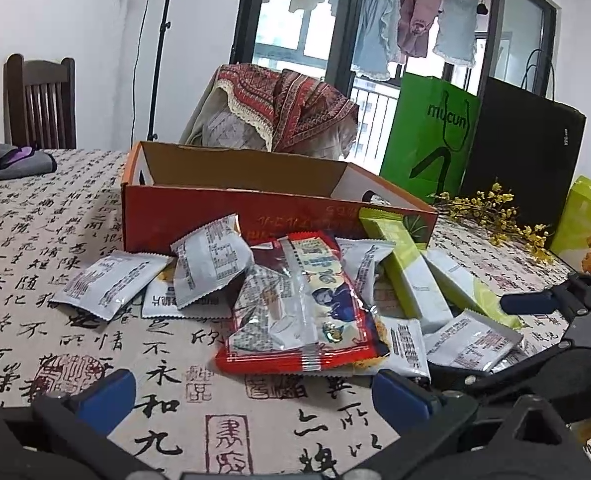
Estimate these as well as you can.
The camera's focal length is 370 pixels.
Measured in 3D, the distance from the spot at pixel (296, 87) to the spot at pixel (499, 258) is ninety-two centimetres.
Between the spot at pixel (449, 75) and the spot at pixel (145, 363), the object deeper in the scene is the spot at pixel (449, 75).
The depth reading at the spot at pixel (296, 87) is one hundred twenty-one centimetres.
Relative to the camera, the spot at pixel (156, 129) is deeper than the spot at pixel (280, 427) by one hundred fifty-three centimetres.
